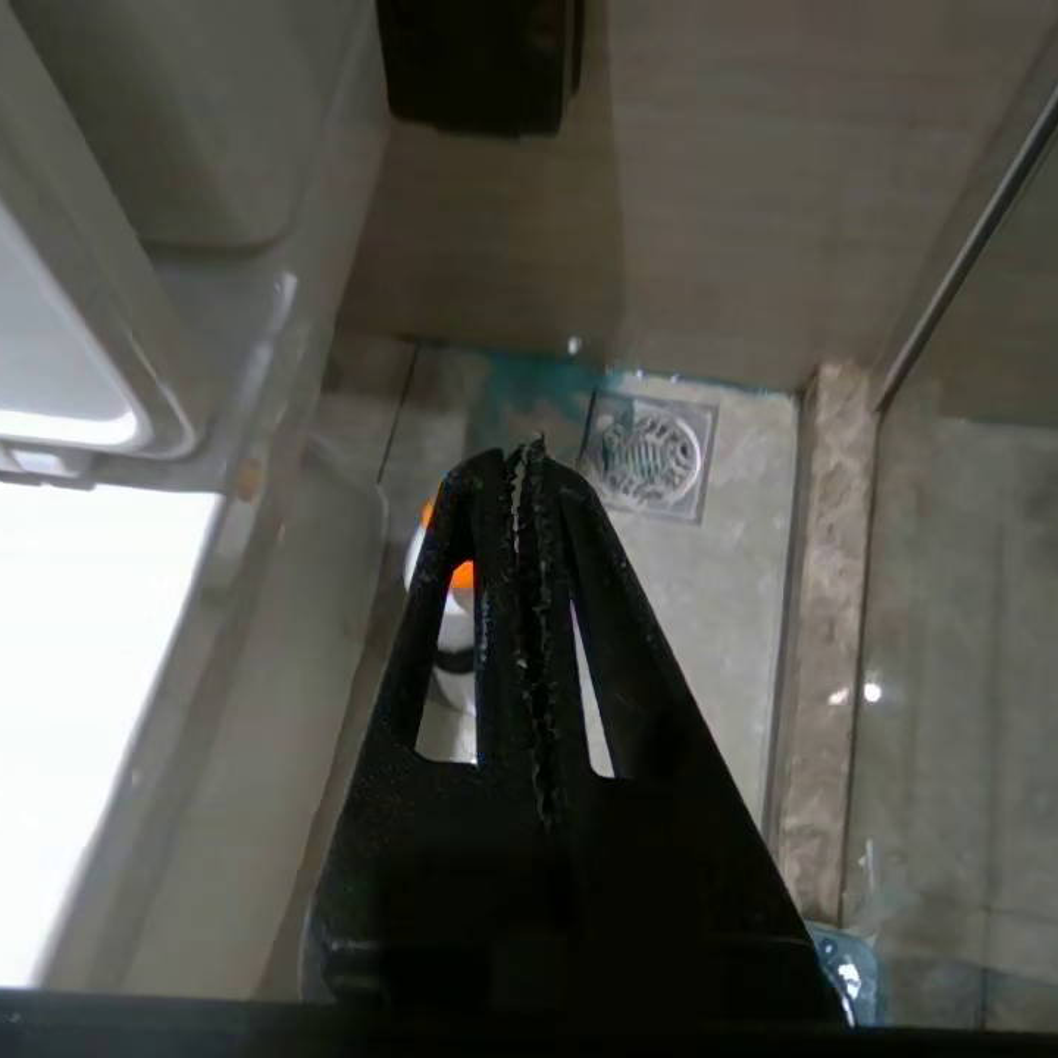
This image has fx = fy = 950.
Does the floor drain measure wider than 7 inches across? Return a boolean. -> False
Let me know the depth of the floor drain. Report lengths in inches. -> Maybe 29.8 inches.
